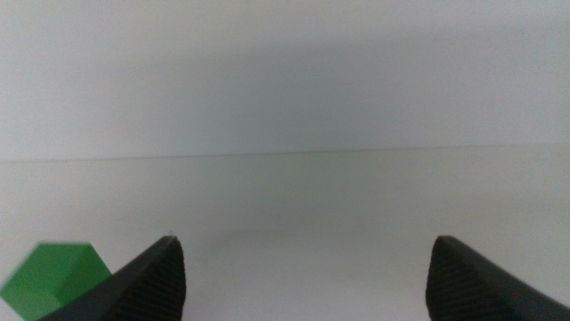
the spot at (x=415, y=197) depth from viewpoint: 52.4 centimetres
3D distance between the spot at (x=477, y=105) and the green cube @ (x=53, y=281): 53.0 centimetres
the green cube @ (x=53, y=281) observed depth: 31.1 centimetres
the spot at (x=477, y=105) camera depth: 55.3 centimetres
the spot at (x=435, y=290) depth: 11.5 centimetres
farther object (the spot at (x=234, y=260) | the spot at (x=48, y=209)): the spot at (x=48, y=209)
